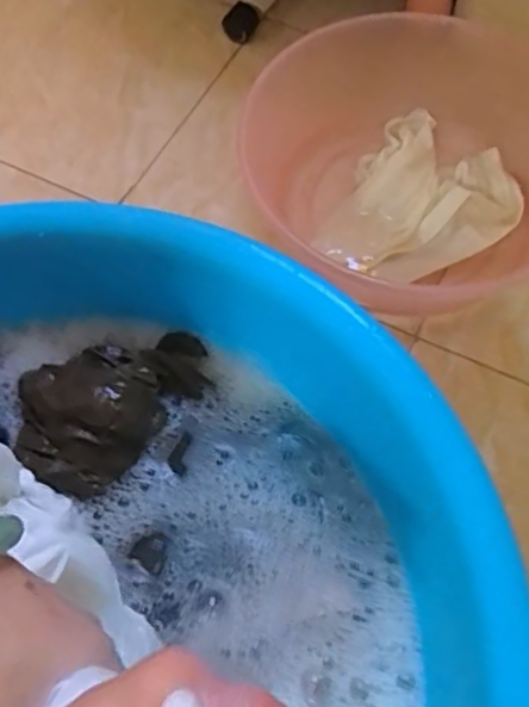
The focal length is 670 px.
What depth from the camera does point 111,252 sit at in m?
0.417

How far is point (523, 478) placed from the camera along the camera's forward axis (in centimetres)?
50.1

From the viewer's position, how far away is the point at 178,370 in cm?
45.4

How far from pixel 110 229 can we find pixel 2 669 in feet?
0.799

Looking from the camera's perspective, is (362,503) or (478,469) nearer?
(478,469)

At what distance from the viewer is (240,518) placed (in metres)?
0.421

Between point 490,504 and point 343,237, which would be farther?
point 343,237

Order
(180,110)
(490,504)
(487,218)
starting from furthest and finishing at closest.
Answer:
(180,110) → (487,218) → (490,504)

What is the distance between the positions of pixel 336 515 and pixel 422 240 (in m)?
0.262

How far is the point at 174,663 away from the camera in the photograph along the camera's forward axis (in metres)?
0.250

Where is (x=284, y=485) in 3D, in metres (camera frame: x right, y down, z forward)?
(0.013, 0.083, 0.429)

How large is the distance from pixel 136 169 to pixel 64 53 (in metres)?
0.187

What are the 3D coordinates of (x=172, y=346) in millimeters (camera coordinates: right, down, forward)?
(-62, -6, 462)

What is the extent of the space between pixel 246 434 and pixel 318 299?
111mm

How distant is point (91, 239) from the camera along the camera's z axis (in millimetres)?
413

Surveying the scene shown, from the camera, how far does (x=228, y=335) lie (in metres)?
0.445

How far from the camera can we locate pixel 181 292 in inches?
16.95

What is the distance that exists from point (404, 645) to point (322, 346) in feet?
0.574

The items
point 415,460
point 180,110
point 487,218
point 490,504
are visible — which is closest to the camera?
point 490,504

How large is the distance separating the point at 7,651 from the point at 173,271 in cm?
22.9

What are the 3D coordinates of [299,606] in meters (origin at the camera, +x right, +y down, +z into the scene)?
(0.021, 0.146, 0.400)

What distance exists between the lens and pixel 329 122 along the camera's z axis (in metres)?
0.594

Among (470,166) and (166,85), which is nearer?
(470,166)
